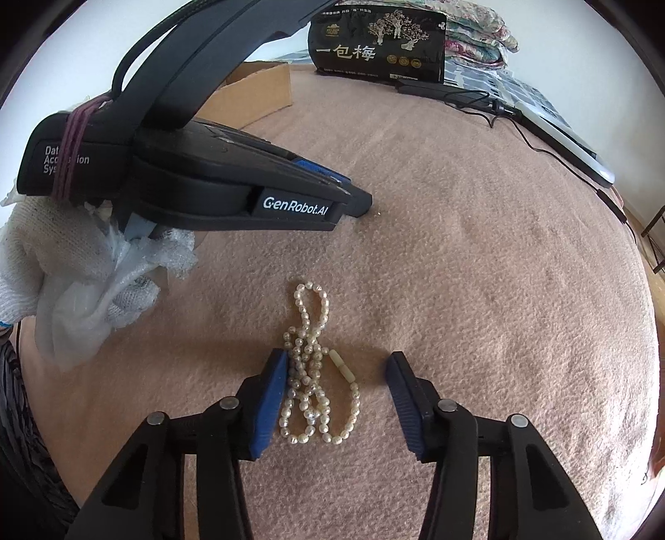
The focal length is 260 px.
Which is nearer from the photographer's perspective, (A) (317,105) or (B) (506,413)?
(B) (506,413)

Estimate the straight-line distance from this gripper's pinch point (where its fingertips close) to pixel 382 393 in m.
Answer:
0.030

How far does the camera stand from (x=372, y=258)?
0.479ft

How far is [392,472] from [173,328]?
140 mm

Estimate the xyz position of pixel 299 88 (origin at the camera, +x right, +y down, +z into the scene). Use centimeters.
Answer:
(-5.5, -31.3, 30.7)

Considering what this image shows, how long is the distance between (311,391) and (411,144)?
0.748ft

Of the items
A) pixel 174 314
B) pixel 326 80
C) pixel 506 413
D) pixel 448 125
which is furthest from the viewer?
pixel 326 80

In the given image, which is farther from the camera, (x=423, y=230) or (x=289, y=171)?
(x=423, y=230)

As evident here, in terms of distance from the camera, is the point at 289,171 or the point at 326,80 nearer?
the point at 289,171

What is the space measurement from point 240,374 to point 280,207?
0.277 ft

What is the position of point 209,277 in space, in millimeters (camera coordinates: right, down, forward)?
(-76, -7, 143)

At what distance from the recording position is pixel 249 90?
0.671 ft

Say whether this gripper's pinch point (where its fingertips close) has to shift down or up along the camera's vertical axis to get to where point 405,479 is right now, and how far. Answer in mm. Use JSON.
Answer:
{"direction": "down", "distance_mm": 51}

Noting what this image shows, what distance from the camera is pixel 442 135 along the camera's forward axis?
22.7 centimetres

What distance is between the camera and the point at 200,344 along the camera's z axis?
4.86 inches

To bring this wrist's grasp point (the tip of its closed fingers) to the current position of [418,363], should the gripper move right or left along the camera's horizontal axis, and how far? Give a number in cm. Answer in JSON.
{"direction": "right", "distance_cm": 4.0}

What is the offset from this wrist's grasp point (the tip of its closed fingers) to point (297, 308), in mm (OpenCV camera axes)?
(-20, -26, 3)

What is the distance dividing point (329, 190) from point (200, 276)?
0.334ft

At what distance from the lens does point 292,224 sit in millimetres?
86

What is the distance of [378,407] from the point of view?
10.8cm

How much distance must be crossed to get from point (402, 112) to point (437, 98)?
109 millimetres

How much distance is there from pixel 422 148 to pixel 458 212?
0.089 metres

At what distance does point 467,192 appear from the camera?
0.578ft

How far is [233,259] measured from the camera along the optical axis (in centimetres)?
14.8

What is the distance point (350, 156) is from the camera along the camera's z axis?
0.651 ft

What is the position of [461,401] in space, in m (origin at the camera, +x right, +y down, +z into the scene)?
(0.063, 0.056, 0.107)

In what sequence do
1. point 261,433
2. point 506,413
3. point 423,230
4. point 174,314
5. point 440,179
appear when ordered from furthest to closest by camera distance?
point 440,179
point 423,230
point 174,314
point 506,413
point 261,433
